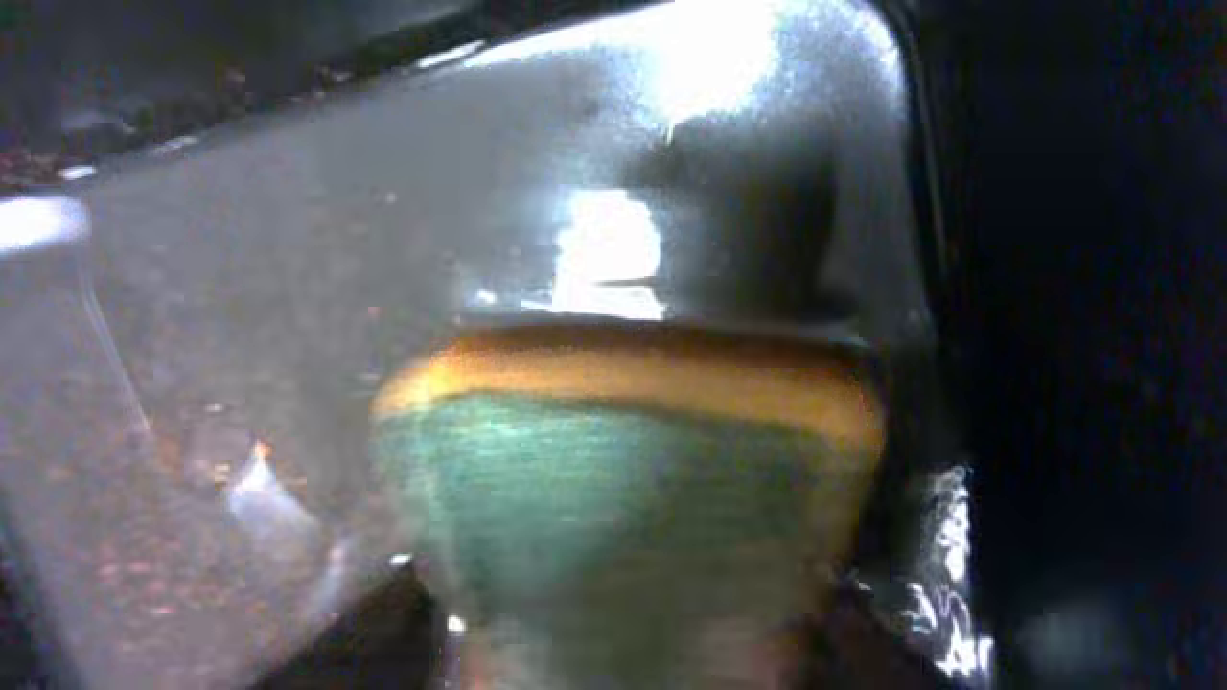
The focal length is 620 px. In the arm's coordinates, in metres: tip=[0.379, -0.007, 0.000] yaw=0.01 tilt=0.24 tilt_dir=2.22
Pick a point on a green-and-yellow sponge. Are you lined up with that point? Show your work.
Green-and-yellow sponge: at (633, 478)
Spot straight below the gripper: (606, 570)
Error right in the image ≈ 0.006 m
Error up in the image ≈ 0.026 m
Image right, in the arm's axes = (cos(yaw), sin(yaw)) = (cos(0.01), sin(0.01)) = (1.000, 0.010)
Image up, in the arm's axes = (-sin(yaw), cos(yaw)) = (-0.010, 1.000)
Move = error right · image right + error up · image up = 0.006 · (1.000, 0.010) + 0.026 · (-0.010, 1.000) = (0.006, 0.026) m
Target = tip + move = (0.379, -0.007) + (0.006, 0.026) = (0.385, 0.019) m
Distance to move = √(0.006² + 0.026²) = 0.027 m
Lined up (within 0.02 m)? 0.027 ≥ 0.02, so no
